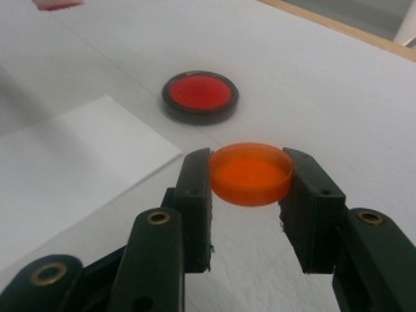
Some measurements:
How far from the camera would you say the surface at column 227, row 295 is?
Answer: The depth is 5.8 inches.
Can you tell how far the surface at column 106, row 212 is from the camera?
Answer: About 7.0 inches from the camera.
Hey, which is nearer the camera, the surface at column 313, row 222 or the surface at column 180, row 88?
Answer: The surface at column 313, row 222 sits closer.
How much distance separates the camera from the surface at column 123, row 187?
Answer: 7.6 inches, roughly.
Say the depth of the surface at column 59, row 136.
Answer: It's about 8.8 inches away.
